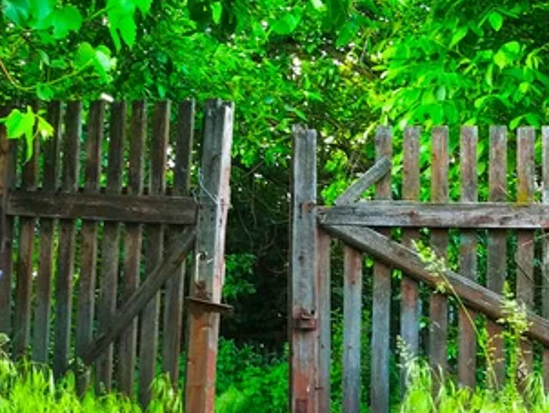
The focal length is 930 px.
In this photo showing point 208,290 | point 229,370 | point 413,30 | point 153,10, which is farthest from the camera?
point 229,370

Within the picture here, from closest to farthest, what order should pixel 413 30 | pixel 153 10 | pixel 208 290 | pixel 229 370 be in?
pixel 208 290 < pixel 153 10 < pixel 413 30 < pixel 229 370

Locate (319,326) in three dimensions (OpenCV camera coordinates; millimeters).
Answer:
(224, 599, 4657)

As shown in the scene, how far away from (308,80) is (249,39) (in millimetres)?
1988

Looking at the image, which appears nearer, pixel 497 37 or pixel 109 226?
pixel 109 226

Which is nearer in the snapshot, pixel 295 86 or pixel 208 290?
pixel 208 290

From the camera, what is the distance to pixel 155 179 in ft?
14.9

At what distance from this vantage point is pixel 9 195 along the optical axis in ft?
16.1

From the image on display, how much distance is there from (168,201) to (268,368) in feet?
14.1

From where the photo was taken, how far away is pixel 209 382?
4.13 meters

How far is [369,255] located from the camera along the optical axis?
15.3 feet

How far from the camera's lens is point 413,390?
384 centimetres

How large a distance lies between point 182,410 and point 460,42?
3.25 metres

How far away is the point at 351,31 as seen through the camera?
16.5 ft

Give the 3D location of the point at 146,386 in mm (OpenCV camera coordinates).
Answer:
(-604, 852, 4467)

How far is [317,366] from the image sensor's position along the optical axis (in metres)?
4.64

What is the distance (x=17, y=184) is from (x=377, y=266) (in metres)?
1.92

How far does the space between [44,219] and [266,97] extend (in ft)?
10.5

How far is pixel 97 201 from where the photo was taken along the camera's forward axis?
4616 mm

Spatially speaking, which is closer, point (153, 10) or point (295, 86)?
point (153, 10)

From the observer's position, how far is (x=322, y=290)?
4709 millimetres

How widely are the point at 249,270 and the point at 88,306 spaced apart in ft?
14.3

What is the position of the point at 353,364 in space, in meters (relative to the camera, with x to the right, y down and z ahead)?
(0.40, 0.80, 4.72)
